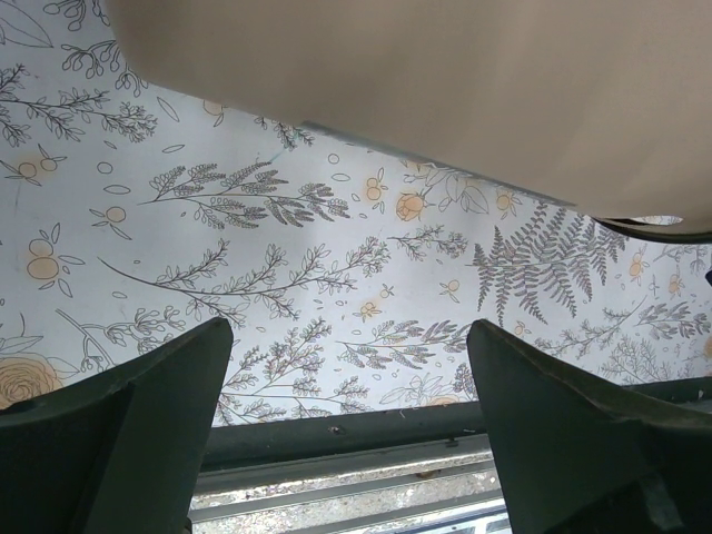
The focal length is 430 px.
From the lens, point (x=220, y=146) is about 8.9 inches away.
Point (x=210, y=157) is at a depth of 8.8 inches.
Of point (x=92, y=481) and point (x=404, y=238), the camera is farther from point (x=404, y=238).
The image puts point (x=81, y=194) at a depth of 8.2 inches.
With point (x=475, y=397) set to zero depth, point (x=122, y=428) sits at -9.8 inches.
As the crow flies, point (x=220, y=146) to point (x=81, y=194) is 2.8 inches.
